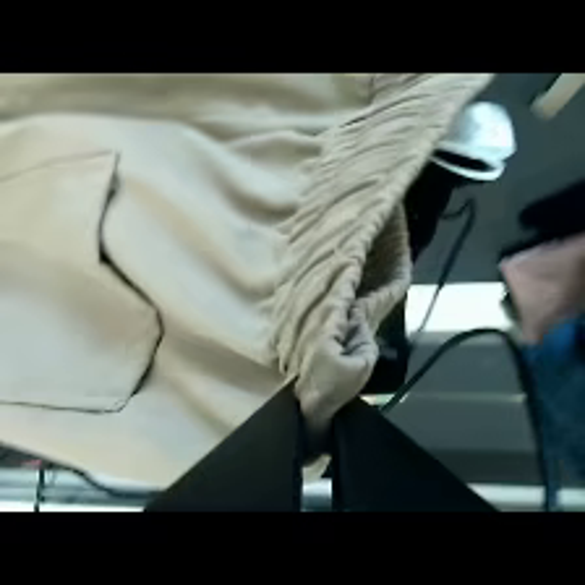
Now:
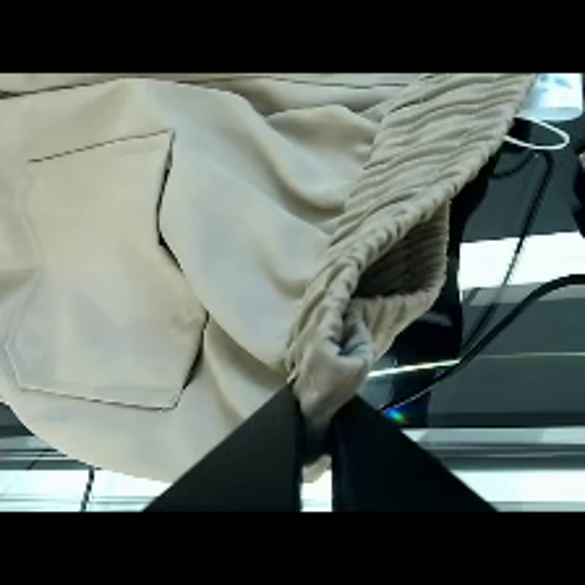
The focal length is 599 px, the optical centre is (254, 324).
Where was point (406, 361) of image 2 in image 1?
hidden
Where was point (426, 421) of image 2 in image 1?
hidden
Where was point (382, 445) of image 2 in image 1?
on the gripper
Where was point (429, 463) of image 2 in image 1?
on the gripper
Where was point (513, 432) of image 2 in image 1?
hidden
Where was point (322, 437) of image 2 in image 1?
on the gripper
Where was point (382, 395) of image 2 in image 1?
hidden
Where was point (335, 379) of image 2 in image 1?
moved
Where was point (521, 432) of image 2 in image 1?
hidden
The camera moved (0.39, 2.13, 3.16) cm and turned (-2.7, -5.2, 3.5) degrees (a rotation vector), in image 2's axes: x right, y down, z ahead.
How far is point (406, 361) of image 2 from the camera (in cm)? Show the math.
Same point in image 1: hidden, so can't triangulate
Depth: about 37.2 cm
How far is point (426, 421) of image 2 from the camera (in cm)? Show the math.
Same point in image 1: hidden, so can't triangulate
Depth: about 38.7 cm
